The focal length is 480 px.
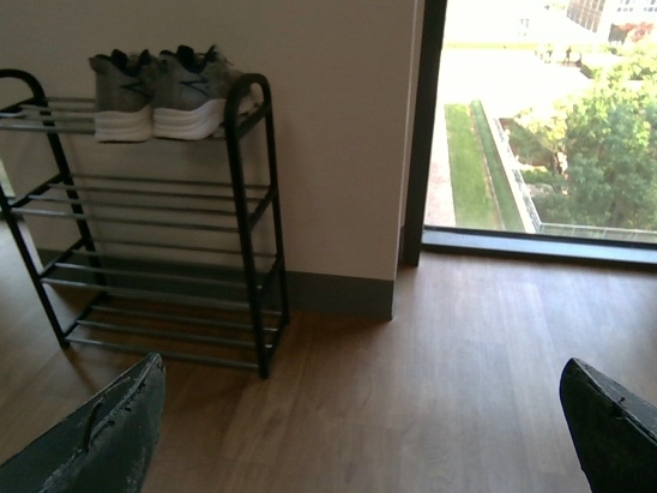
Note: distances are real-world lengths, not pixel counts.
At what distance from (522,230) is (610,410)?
136.1 cm

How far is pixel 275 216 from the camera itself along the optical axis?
99.2 cm

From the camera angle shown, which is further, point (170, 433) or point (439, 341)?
point (439, 341)

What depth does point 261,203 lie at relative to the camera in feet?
3.03

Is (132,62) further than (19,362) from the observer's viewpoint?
No

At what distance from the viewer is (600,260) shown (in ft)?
4.30

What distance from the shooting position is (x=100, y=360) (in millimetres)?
1045

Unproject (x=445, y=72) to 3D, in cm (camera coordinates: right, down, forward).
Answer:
(28.3, -42.1, 117.2)

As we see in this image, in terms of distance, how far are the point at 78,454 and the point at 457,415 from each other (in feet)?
3.03

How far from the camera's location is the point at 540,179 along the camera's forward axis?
4.164ft

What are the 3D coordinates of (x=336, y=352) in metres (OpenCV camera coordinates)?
(0.017, 0.234, 1.054)

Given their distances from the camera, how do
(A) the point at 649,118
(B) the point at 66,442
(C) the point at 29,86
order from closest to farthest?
(B) the point at 66,442
(C) the point at 29,86
(A) the point at 649,118

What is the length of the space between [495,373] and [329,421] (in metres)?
0.37

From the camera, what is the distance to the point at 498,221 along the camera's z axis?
135.1 cm

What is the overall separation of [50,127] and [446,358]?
919mm

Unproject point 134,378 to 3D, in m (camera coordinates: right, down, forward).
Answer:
(-0.036, 0.024, 0.087)

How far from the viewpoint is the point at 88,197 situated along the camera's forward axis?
107.1cm

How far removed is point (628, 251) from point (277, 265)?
0.98 m

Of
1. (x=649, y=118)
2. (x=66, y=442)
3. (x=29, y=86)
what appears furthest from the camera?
(x=649, y=118)

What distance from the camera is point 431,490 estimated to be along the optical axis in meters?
0.78

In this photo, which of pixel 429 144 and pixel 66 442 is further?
pixel 429 144

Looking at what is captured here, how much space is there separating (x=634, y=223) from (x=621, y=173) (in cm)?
15.9

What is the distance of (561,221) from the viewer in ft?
4.32
